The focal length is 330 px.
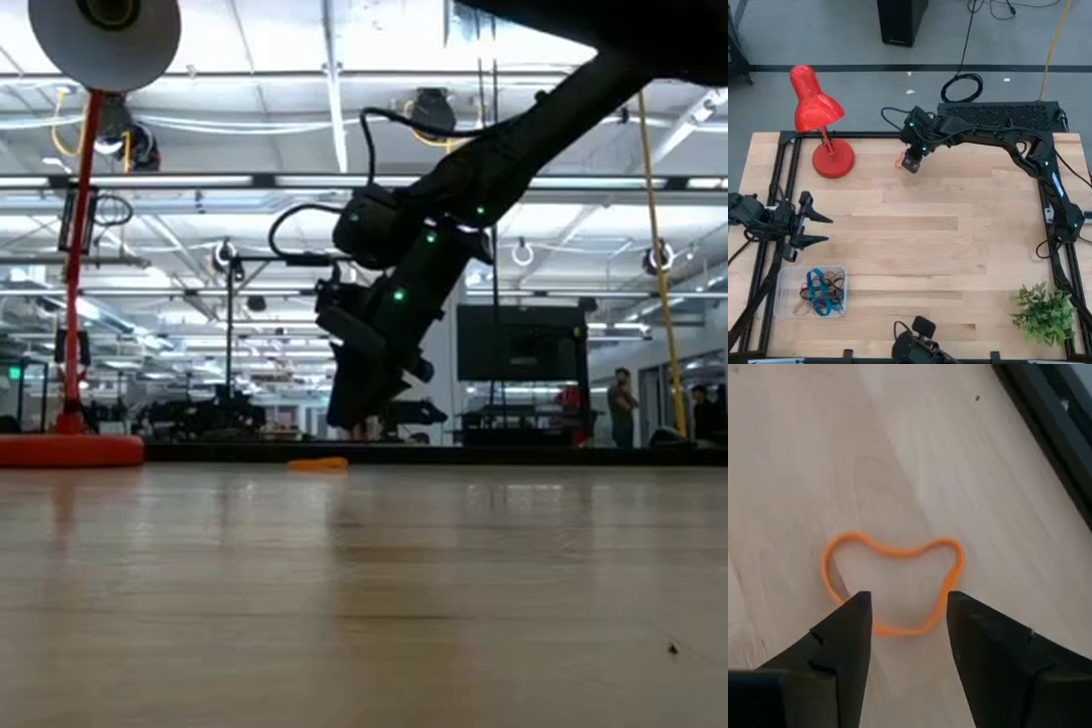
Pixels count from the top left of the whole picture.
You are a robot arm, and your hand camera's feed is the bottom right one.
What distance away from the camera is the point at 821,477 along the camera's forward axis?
15.7 centimetres

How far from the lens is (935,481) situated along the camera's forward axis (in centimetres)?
15.7

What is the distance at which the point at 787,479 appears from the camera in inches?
6.17

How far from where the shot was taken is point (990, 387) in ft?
0.547

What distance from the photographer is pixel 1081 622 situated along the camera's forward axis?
14.4 cm

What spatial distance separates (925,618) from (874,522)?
4.9 centimetres

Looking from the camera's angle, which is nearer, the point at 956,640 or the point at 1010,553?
the point at 956,640

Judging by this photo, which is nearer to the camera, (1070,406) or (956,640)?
(956,640)

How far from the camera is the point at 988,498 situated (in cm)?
15.5

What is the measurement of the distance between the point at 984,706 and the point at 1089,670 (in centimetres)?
2.8

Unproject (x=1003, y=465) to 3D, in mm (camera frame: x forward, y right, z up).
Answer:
(158, 43, 38)

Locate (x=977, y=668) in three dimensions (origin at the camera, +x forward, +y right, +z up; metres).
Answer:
(0.084, 0.017, -0.031)

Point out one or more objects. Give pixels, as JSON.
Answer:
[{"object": "orange rubber band", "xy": [893, 585]}]

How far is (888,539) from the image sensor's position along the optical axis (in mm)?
151

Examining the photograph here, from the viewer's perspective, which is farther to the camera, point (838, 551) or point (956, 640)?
point (838, 551)

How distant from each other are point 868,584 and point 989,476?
0.248 feet

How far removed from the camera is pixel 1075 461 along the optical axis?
0.487ft

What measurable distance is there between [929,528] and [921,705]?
3.00 inches
